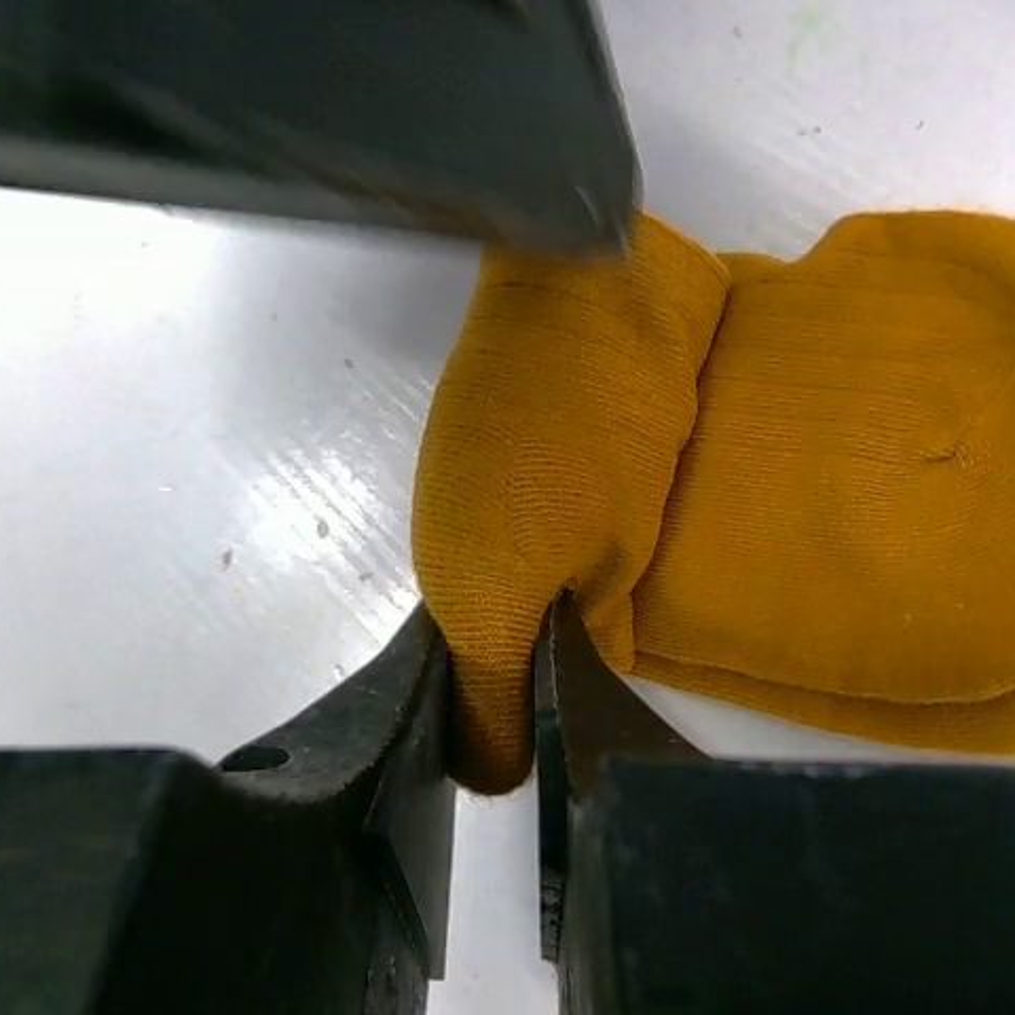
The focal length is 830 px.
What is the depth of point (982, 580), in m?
0.131
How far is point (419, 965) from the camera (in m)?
0.090
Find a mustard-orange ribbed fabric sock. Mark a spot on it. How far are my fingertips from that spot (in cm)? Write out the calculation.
Where the fingertips would meet: at (501, 606), depth ≈ 14.9 cm
Mustard-orange ribbed fabric sock: at (859, 487), depth ≈ 13.8 cm
Forward = object depth − fingertip depth = 13.8 − 14.9 = -1.1 cm
Right of the fingertips ≈ 6.0 cm
Down from the fingertips ≈ -2.1 cm
Total distance = √(forward² + right² + down²) = √((-1.1)² + 6.0² + (-2.1)²) = 6.5 cm
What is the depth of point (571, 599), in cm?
13.0
